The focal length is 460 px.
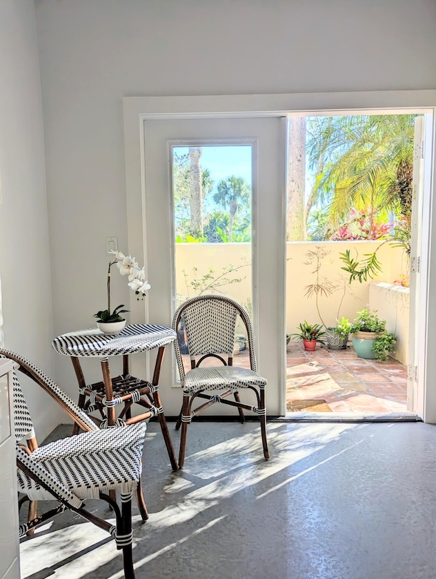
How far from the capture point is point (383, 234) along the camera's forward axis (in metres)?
5.71

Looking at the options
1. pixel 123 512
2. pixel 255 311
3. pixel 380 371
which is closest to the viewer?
pixel 123 512

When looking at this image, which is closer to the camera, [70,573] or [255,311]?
[70,573]

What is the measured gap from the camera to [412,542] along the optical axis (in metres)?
1.81

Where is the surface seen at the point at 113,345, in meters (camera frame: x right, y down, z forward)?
(-0.51, 0.27, 2.23)

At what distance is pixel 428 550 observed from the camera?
177 cm

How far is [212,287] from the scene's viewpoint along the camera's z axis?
3041mm

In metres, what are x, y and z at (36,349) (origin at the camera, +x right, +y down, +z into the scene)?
(-1.07, 0.36, 2.70)

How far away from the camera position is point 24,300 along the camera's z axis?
2.56 metres

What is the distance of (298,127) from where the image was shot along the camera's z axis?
657cm

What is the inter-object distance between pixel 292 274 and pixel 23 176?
3.70 metres

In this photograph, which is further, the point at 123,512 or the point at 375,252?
the point at 375,252

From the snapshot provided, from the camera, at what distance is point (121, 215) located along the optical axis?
289 cm

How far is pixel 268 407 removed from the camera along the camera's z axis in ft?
10.0

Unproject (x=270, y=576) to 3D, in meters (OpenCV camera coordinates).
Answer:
(0.19, 1.03, 1.63)

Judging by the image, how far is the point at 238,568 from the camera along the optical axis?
168 cm

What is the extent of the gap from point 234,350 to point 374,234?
346cm

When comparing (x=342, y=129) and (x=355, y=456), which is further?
(x=342, y=129)

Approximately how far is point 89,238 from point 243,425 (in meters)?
1.56

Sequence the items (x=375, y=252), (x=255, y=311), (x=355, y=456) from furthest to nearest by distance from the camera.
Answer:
(x=375, y=252) → (x=255, y=311) → (x=355, y=456)

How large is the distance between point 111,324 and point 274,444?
3.82 feet

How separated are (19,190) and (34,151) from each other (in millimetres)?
344

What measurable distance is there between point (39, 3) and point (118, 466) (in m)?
2.73
